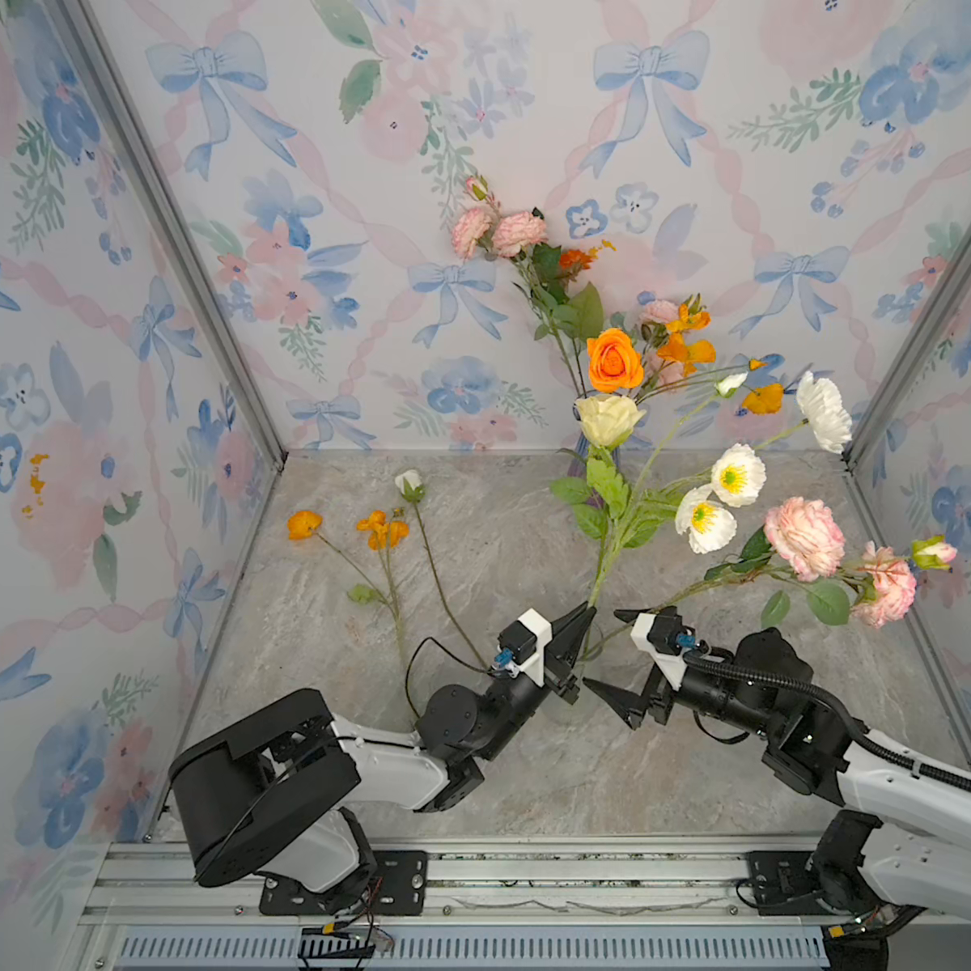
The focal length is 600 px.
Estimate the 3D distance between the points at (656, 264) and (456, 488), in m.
0.54
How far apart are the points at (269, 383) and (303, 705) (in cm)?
81.4
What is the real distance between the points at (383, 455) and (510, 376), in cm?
31.5
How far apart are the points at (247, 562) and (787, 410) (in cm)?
108.3
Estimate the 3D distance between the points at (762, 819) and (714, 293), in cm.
80.1
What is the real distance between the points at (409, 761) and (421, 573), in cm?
49.3
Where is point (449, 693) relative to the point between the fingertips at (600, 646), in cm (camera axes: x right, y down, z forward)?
-16.6, 2.2, -12.3
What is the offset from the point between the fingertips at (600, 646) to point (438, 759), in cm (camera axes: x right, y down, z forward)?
-17.8, 8.9, -12.0
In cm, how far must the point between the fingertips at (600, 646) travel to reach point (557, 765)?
23.5
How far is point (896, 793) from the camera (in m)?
0.53
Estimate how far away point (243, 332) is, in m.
1.05
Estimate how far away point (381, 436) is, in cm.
124.4
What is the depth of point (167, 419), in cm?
91.2
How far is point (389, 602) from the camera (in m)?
1.00
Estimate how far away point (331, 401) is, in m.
1.18
